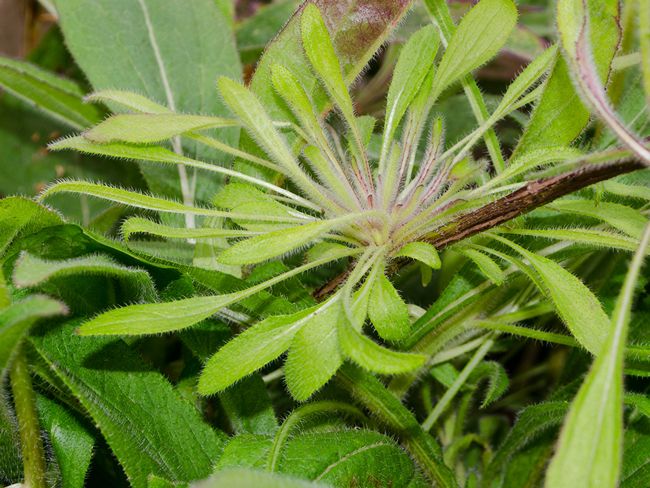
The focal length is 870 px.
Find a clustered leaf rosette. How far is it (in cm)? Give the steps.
Location: (315, 194)
Edge pixels: (83, 328), (547, 63)
Size in the image = √((547 − 83)² + (328 − 63)²) = 534 px
Physical size ≈ 8.8 cm
Distance = focal length × physical size ÷ size in the image = 870 × 8.8 ÷ 534 = 14.3 cm
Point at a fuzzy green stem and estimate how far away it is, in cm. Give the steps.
Location: (458, 382)
Edge pixels: (424, 428), (493, 336)
Size in the image = √((493 − 424)² + (428 − 336)²) = 115 px
Physical size ≈ 2.2 cm
Distance = focal length × physical size ÷ size in the image = 870 × 2.2 ÷ 115 = 16.6 cm
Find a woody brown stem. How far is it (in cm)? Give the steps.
Location: (509, 209)
Edge pixels: (313, 295), (638, 160)
Size in the image = √((638 − 313)² + (295 − 160)²) = 352 px
Physical size ≈ 5.3 cm
Distance = focal length × physical size ÷ size in the image = 870 × 5.3 ÷ 352 = 13.1 cm
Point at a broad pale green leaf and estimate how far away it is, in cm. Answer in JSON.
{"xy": [139, 18], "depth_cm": 19.4}
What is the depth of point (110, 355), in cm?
14.2
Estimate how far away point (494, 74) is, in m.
0.267
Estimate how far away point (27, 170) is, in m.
0.228
